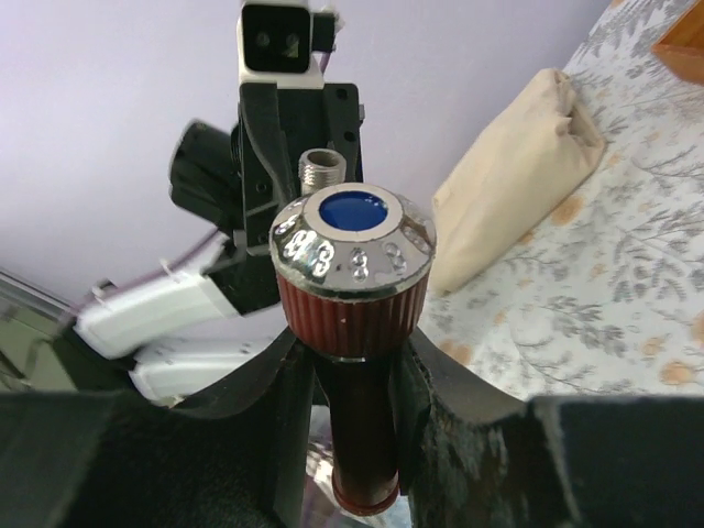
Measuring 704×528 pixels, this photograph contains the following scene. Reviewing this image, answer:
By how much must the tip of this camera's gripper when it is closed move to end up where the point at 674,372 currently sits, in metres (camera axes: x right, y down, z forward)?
(0.207, 0.048, 0.126)

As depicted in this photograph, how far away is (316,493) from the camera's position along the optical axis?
0.565m

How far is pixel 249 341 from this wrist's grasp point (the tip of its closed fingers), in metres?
0.354

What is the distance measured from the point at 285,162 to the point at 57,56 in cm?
62.0

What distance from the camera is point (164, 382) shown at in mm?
472

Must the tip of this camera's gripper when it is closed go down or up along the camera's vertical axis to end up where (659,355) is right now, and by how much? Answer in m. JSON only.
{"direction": "down", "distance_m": 0.041}

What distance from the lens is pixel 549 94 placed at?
0.511m

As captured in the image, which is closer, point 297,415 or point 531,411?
point 531,411

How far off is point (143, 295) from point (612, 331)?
0.409 metres

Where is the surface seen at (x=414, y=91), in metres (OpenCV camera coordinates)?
(0.095, -0.289, 0.701)

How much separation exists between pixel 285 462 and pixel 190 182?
296 millimetres

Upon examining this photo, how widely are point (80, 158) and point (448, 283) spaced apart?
589 millimetres

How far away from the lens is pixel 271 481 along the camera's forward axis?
0.065 meters

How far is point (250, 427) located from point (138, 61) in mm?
738

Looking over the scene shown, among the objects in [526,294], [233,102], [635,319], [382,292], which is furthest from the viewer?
[233,102]

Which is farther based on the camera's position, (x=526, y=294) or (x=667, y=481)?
(x=526, y=294)

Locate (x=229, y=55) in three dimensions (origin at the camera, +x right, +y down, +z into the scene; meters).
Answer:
(-0.192, -0.325, 0.649)

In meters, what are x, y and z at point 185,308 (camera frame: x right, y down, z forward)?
(-0.161, 0.037, 0.405)

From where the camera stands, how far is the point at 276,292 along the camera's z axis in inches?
14.43

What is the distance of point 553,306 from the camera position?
15.91 inches

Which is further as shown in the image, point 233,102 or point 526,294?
point 233,102

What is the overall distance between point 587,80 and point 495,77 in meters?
0.168

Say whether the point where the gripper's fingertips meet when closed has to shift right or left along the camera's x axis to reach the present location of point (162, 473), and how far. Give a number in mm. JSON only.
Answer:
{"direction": "left", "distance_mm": 16}

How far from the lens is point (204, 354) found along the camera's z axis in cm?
46.4

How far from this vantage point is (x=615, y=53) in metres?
0.554

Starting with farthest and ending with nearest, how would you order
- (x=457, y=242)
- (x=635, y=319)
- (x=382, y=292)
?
(x=457, y=242)
(x=635, y=319)
(x=382, y=292)

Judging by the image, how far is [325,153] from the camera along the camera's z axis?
0.654ft
